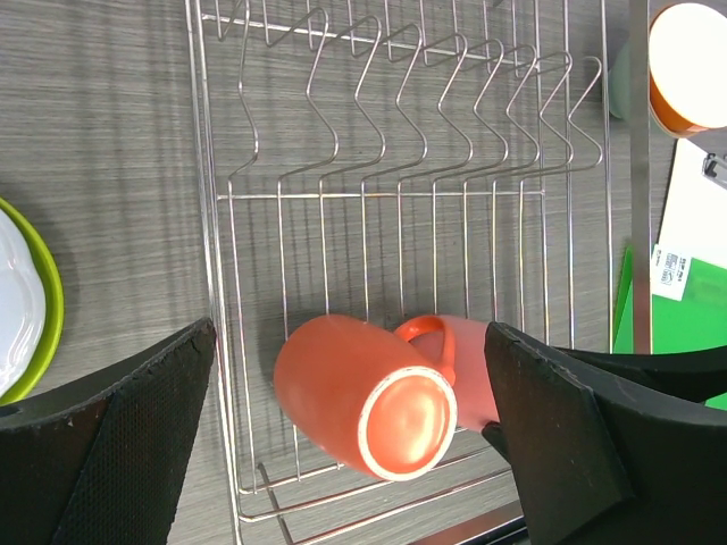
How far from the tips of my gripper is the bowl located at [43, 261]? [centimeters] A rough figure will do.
20 cm.

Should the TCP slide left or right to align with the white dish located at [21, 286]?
Left.

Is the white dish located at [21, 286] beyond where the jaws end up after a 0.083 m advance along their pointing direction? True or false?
False.

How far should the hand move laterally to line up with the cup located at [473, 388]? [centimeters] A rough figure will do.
Right: 7 cm.

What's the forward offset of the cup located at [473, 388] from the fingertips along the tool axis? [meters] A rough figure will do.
0.04 m.

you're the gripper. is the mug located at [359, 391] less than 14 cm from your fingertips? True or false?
True.

